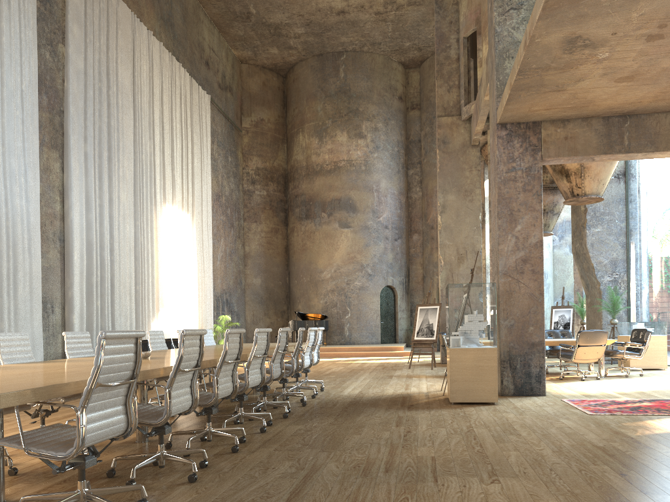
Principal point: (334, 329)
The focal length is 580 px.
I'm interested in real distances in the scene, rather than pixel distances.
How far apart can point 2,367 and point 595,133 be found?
7677 mm

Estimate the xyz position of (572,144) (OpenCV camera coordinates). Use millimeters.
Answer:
(3296, -2551, 7968)

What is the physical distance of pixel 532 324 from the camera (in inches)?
318

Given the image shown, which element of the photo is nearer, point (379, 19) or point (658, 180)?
point (658, 180)

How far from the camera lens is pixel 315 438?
17.2 feet

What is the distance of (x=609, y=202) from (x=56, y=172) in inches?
487

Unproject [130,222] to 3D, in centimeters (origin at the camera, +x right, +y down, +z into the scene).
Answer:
(-480, -249, 1350)

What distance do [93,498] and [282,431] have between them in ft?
9.13

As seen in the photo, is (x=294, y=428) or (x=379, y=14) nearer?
(x=294, y=428)

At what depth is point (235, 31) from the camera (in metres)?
20.3

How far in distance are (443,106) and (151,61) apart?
7.67 metres

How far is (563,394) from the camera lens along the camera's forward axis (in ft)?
26.9

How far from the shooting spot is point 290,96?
23350 millimetres

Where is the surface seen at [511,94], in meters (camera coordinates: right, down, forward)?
(2.17, -2.89, 7.08)

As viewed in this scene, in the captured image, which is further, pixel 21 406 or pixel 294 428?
pixel 294 428

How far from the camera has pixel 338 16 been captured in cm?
1950

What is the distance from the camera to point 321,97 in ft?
72.8

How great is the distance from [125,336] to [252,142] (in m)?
21.4

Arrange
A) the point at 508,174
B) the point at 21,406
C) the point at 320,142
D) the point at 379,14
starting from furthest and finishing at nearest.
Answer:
the point at 320,142, the point at 379,14, the point at 508,174, the point at 21,406

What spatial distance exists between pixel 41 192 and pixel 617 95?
958 cm

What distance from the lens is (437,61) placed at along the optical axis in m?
15.2

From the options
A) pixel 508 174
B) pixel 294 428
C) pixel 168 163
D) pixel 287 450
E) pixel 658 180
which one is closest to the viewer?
pixel 287 450

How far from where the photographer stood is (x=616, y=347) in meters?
14.0
